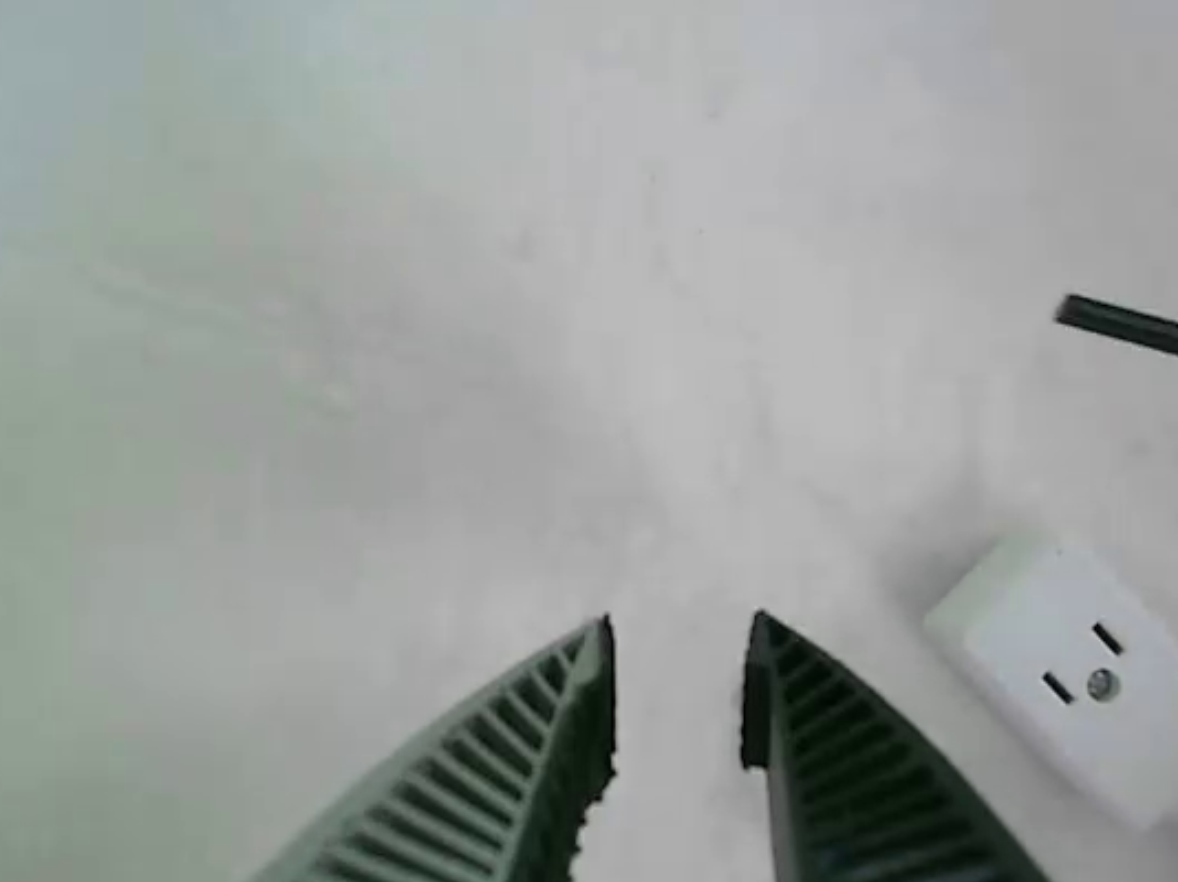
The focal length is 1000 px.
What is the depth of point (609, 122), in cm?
17.4
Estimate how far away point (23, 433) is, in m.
0.17
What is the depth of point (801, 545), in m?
0.17
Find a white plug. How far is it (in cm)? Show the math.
Position in the image: (1042, 627)
Endpoints: (1039, 749), (1164, 624)
Span in the image = sqrt((1164 - 1039)^2 + (749 - 624)^2) = 177 px
True span ≈ 2.8 cm
Depth = focal length * true span / span in the image = 1000 * 2.8 / 177 = 15.8 cm
